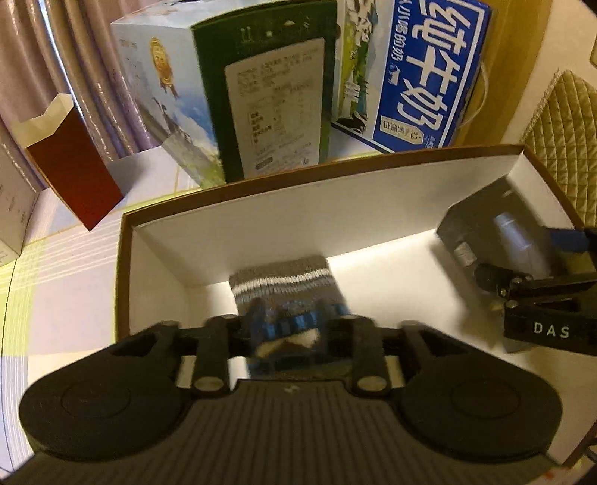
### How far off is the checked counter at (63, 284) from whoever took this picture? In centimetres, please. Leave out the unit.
24.8

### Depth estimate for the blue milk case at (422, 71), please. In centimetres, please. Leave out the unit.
22.5

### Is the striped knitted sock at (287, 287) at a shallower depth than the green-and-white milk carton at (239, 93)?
No.

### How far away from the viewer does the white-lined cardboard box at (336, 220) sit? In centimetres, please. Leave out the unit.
20.8

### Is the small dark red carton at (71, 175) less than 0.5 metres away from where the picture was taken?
Yes.

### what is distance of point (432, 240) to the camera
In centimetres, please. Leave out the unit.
26.5

